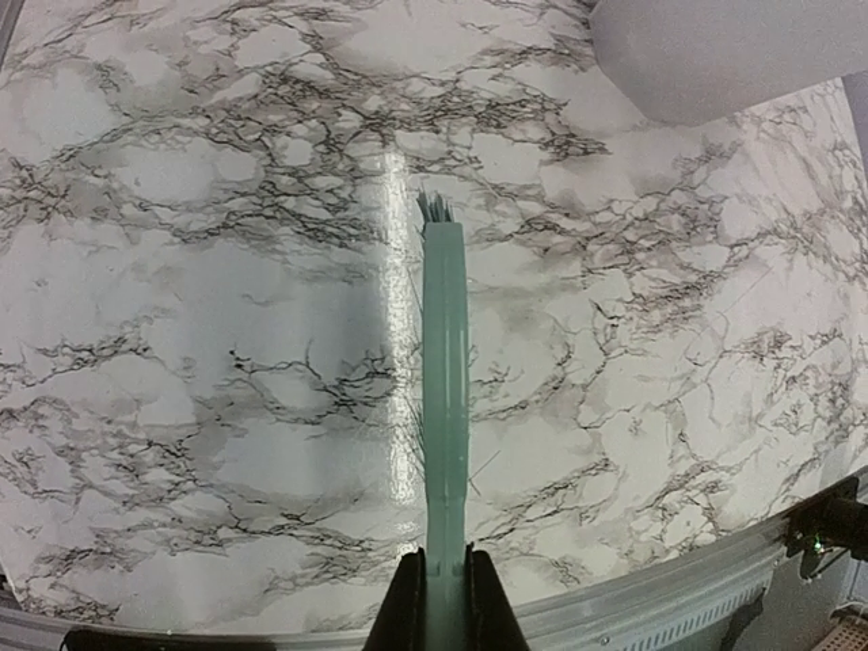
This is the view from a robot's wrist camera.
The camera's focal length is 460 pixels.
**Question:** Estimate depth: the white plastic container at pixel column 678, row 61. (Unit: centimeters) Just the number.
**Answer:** 28.1

